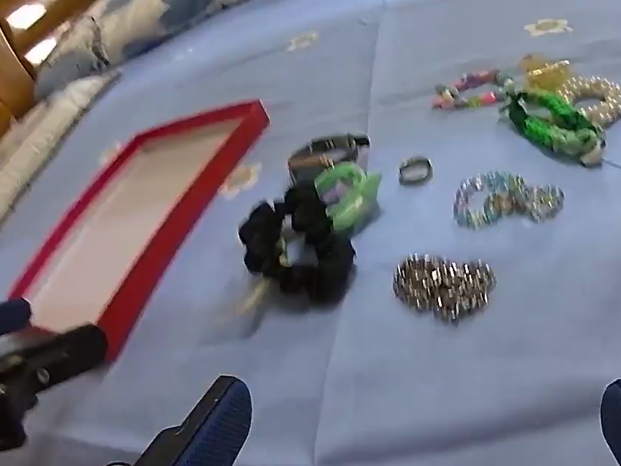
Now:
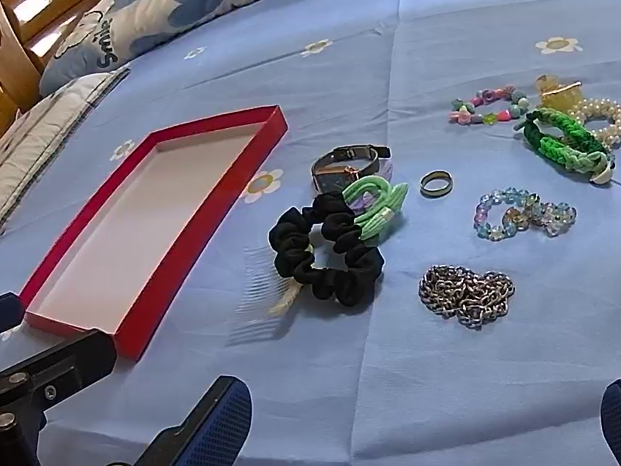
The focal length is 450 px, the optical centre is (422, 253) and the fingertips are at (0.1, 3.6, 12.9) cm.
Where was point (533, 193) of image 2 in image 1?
[517, 176]
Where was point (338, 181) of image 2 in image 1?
[313, 173]
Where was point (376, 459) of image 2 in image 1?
out of view
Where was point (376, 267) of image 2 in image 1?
[346, 260]
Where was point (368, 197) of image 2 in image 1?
[341, 187]
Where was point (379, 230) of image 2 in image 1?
[353, 221]
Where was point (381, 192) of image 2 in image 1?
[354, 182]
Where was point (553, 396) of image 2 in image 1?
[537, 396]
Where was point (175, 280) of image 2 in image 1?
[153, 278]
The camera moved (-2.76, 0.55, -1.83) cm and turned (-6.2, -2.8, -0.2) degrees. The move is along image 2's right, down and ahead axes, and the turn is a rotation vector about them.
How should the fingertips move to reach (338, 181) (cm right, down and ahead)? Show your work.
Match in image 1: (313, 173)
Lens distortion: too large to triangulate
Estimated depth ≈ 33.1 cm
Right of the camera ≈ -6.3 cm
Down from the camera ≈ -5.4 cm
From the fingertips = (right, down, depth) − fingertips = (-6.3, -5.4, 33.1) − (0.1, 3.6, 12.9) = (-6.4, -9.0, 20.2) cm
Would the fingertips close on that exact spot? no
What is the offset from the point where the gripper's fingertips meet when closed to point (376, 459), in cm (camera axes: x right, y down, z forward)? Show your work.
Match in image 1: out of view, so can't triangulate
Estimated depth ≈ 19.2 cm
Right of the camera ≈ -2.2 cm
Down from the camera ≈ 9.5 cm
From the fingertips = (right, down, depth) − fingertips = (-2.2, 9.5, 19.2) − (0.1, 3.6, 12.9) = (-2.3, 5.9, 6.3) cm
Would the fingertips close on that exact spot? no
